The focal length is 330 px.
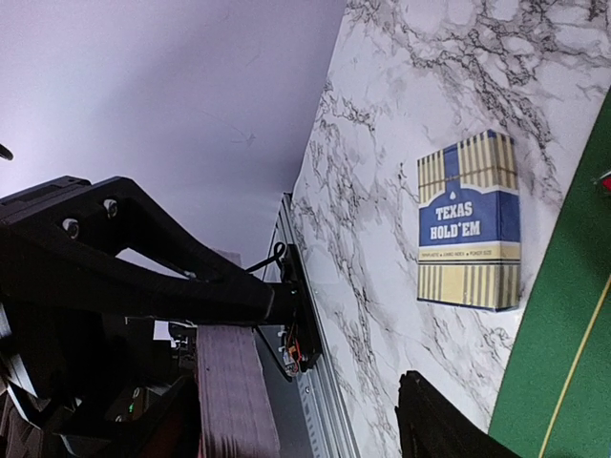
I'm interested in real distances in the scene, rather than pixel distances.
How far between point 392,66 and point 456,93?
0.098m

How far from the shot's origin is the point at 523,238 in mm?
138

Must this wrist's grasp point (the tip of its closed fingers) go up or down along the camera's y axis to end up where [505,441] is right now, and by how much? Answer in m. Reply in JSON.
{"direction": "down", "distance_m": 0.060}

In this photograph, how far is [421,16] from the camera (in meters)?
0.221

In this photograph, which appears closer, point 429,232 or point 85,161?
point 429,232

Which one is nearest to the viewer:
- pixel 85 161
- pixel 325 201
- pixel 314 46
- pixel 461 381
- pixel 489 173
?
pixel 489 173

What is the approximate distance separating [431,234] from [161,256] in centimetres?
14.7

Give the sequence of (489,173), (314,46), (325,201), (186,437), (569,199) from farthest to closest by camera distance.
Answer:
1. (314,46)
2. (325,201)
3. (489,173)
4. (569,199)
5. (186,437)

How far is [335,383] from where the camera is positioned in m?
0.334

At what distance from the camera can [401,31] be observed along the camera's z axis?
9.85 inches

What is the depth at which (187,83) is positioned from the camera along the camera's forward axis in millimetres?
449

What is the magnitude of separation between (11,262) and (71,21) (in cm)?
49.0

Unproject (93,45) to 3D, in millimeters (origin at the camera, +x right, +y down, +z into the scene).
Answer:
(-305, -270, 373)

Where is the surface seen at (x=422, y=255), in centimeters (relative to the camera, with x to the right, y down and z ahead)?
(7.6, 1.7, 19.1)

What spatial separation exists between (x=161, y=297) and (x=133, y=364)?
89 mm

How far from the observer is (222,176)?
57.0 centimetres

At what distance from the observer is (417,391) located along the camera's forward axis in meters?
0.083

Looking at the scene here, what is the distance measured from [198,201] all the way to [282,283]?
0.247 m

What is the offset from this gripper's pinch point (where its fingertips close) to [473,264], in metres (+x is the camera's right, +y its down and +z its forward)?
(0.087, -0.033, 0.056)

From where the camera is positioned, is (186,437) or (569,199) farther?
(569,199)

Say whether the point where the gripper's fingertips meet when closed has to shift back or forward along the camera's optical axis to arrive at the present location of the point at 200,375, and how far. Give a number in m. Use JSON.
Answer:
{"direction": "back", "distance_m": 0.027}

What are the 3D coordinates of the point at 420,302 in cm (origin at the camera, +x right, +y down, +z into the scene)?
(8.6, 5.4, 21.6)

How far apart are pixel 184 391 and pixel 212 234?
23.11 inches

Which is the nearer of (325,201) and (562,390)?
(562,390)

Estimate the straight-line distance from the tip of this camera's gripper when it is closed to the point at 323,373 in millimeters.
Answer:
306

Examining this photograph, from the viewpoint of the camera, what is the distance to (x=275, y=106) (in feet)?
1.637

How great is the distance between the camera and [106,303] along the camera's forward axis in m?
0.074
